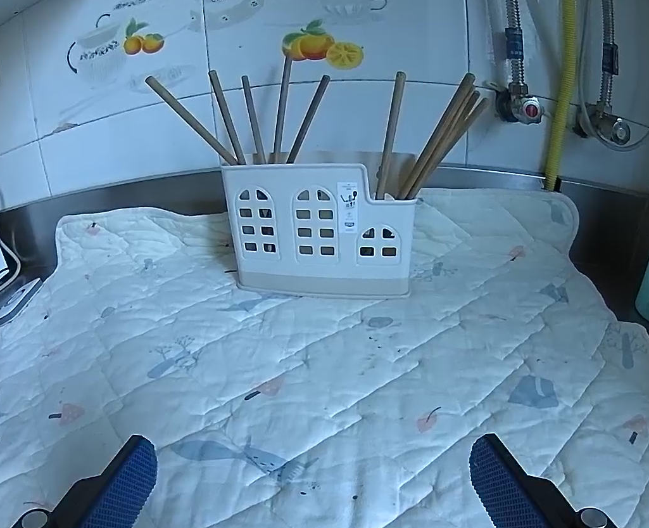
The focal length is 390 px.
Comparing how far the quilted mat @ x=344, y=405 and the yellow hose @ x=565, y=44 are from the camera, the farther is the yellow hose.
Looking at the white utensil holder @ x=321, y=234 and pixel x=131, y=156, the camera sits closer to the white utensil holder @ x=321, y=234.
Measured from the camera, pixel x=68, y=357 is thirteen inches away.
